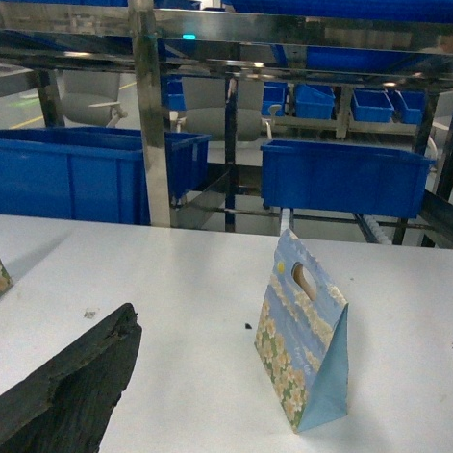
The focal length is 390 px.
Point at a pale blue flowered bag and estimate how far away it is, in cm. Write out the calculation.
Position in the image: (301, 335)
Endpoints: (299, 240), (302, 430)
Apparent size = √((302 - 299)² + (430 - 240)²) = 190 px
Actual size ≈ 17.8 cm
Depth = focal length × actual size / apparent size = 390 × 17.8 / 190 = 36.5 cm
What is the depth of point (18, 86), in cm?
117.5
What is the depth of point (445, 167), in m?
1.180
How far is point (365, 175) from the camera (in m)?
1.024
